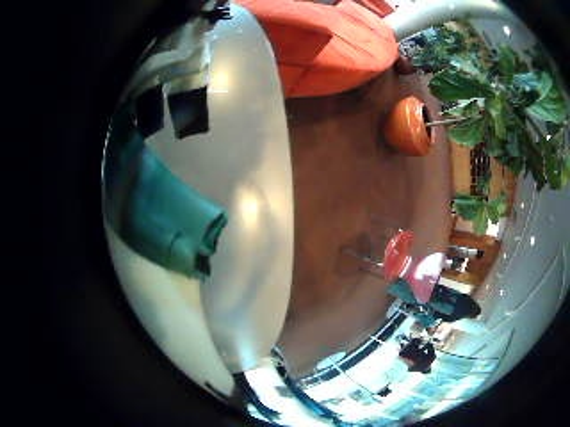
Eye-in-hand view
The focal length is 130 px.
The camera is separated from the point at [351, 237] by 1245 millimeters.
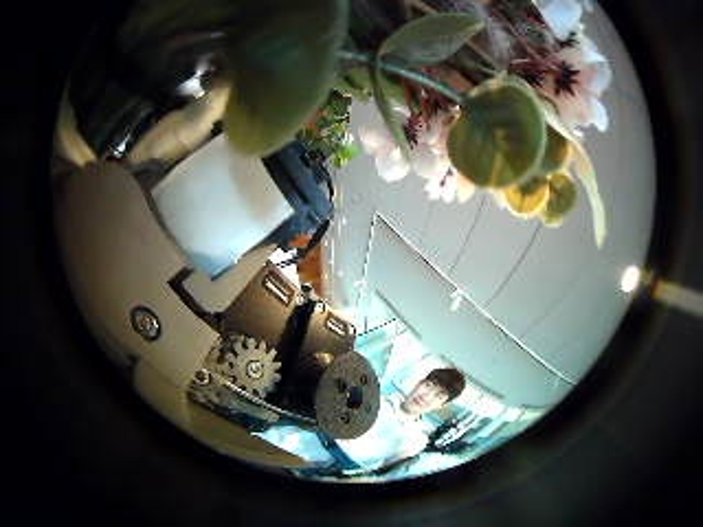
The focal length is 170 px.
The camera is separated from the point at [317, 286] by 5572 millimeters.
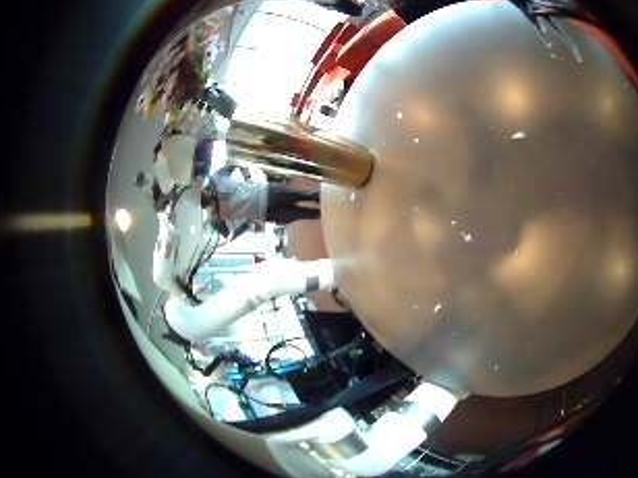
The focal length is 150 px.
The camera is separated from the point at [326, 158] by 260 millimeters.
